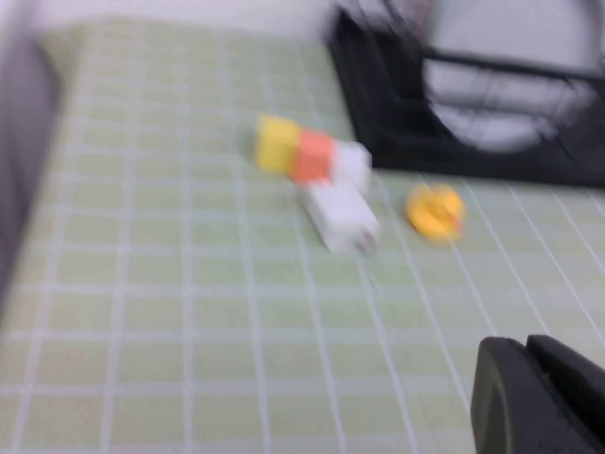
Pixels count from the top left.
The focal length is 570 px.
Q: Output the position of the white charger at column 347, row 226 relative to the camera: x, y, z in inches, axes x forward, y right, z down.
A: (18.8, 1.6, -0.3)
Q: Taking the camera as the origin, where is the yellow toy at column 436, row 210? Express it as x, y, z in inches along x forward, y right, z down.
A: (20.1, 4.8, -0.9)
